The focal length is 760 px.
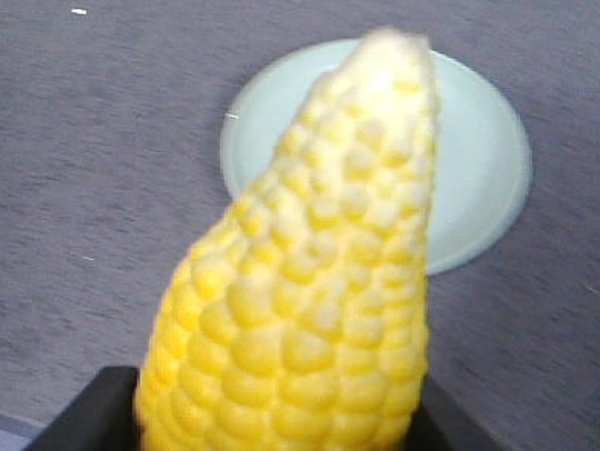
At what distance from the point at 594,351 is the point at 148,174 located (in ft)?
1.006

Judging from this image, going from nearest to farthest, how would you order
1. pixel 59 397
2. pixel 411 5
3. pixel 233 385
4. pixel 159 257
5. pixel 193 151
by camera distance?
1. pixel 233 385
2. pixel 59 397
3. pixel 159 257
4. pixel 193 151
5. pixel 411 5

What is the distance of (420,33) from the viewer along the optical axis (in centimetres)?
60.3

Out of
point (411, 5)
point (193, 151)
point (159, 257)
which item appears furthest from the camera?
point (411, 5)

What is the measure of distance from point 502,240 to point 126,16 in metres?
0.341

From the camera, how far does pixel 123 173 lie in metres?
0.522

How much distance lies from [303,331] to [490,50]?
54.3cm

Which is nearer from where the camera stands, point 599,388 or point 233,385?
point 233,385

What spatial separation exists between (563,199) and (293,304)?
466 mm

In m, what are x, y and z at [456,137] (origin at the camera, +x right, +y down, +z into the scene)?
(0.108, -0.061, 0.535)

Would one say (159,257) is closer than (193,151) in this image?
Yes

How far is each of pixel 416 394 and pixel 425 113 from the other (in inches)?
1.47

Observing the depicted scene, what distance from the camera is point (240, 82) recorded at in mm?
569

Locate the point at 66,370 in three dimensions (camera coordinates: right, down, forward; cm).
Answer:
(-13.9, 8.6, 44.6)

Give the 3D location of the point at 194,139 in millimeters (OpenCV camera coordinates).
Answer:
(-75, -61, 539)

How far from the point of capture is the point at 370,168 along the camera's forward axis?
0.310 feet

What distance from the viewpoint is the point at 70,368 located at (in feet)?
1.465

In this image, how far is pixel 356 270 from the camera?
9.4 cm

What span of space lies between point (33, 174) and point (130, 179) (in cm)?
6.8

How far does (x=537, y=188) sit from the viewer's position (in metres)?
0.527

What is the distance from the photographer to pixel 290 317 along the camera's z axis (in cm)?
9.3

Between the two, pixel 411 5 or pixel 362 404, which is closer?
pixel 362 404

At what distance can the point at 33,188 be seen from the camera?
515 mm
